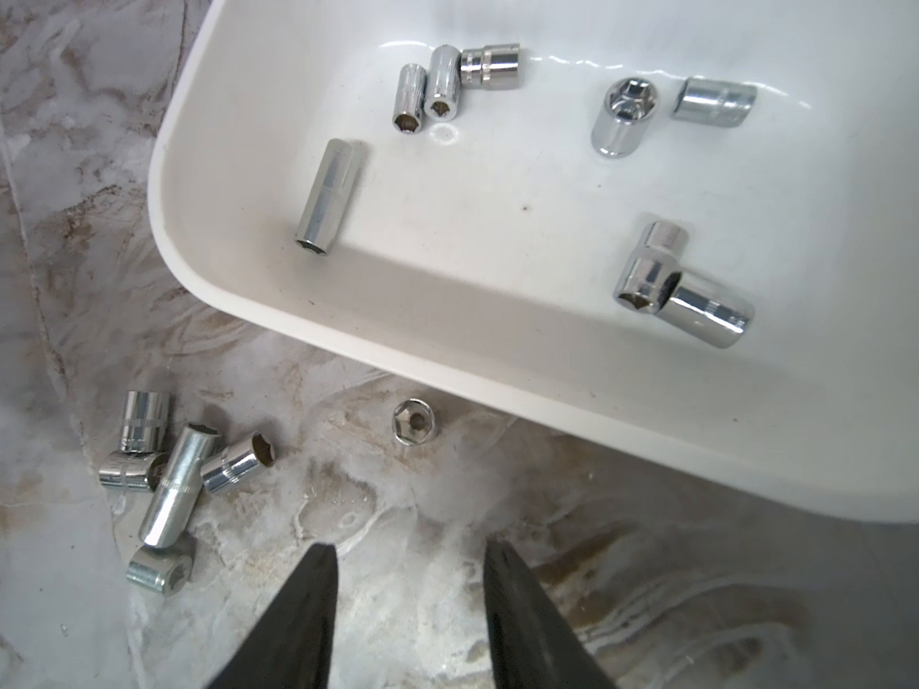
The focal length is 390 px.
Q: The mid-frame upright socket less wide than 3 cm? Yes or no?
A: Yes
